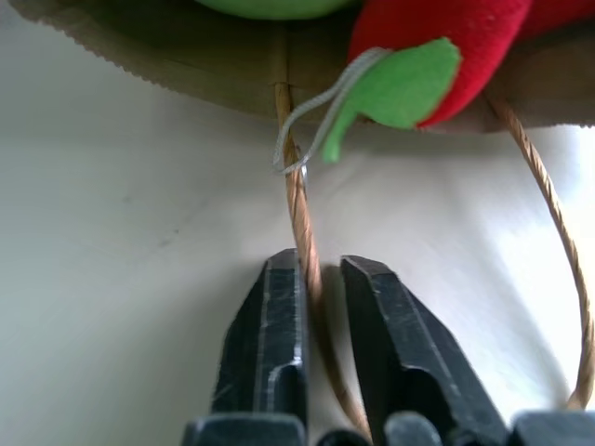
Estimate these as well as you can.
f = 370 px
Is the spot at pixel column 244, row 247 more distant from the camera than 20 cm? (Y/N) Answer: N
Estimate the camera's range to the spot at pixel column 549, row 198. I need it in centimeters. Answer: ~11.6 cm
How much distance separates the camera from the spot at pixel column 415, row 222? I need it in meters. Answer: ~0.117 m
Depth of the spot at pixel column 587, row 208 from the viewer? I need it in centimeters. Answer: ~11.9 cm
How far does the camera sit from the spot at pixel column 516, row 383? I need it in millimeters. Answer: ~99 mm
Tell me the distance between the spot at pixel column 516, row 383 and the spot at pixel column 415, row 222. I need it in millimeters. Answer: ~52 mm
